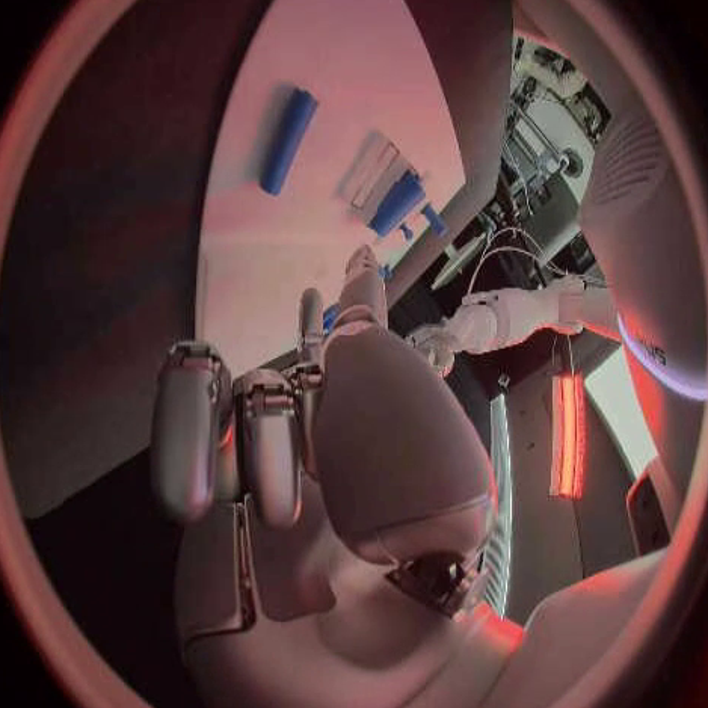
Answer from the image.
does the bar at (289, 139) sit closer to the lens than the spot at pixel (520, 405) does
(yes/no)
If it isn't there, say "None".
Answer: Yes.
